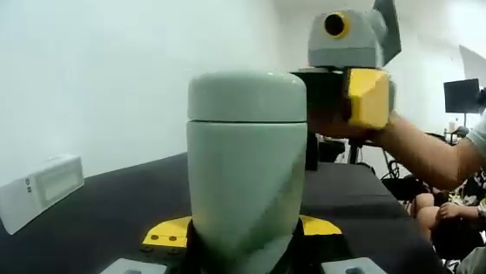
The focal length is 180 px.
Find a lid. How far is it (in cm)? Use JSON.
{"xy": [227, 97], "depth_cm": 6.6}
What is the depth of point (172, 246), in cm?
7.3
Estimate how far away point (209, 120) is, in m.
0.07
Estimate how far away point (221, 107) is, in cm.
6.8
